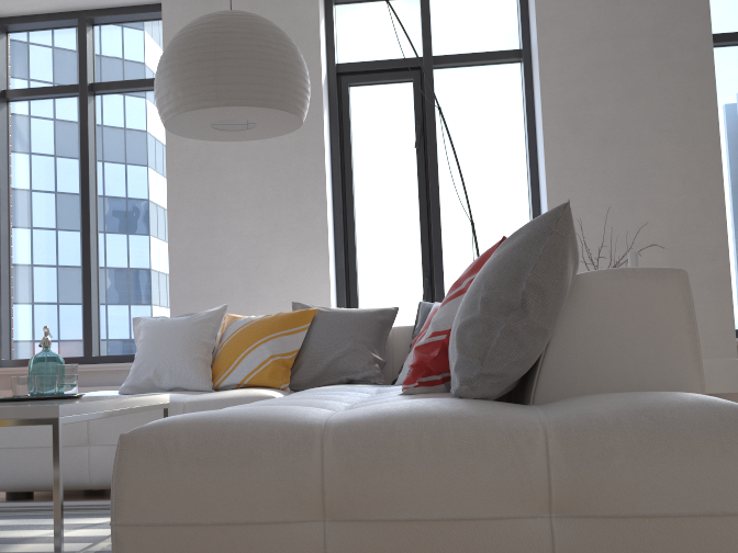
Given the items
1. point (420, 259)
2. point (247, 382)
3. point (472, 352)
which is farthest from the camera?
point (420, 259)

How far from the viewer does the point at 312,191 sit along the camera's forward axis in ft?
19.4

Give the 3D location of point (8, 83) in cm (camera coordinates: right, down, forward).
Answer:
(-250, -134, 661)

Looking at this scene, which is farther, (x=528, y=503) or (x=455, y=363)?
(x=455, y=363)

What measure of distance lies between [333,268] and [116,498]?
428 cm

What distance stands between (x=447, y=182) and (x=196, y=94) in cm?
309

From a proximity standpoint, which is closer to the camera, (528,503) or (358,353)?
(528,503)

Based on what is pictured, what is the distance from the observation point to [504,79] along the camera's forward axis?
251 inches

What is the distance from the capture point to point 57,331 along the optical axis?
6428 millimetres

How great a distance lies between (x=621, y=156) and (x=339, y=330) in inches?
86.1

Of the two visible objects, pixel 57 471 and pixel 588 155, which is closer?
pixel 57 471

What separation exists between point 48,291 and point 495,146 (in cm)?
312

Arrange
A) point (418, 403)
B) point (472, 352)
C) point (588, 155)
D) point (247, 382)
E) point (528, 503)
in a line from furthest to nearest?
point (588, 155), point (247, 382), point (472, 352), point (418, 403), point (528, 503)

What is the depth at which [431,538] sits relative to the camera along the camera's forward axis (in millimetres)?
1779

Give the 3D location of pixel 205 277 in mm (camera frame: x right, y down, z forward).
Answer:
(-1000, 3, 5920)

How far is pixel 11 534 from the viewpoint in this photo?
10.2 feet

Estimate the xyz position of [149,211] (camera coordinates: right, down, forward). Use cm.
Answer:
(-147, -44, 646)

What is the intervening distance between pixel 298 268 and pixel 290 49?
7.95ft

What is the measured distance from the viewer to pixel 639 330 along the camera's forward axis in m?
2.29

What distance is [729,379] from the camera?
241cm

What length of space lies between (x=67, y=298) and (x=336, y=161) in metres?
2.03

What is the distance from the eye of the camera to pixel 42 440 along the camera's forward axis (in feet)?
13.2

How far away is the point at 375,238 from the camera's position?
20.8 feet
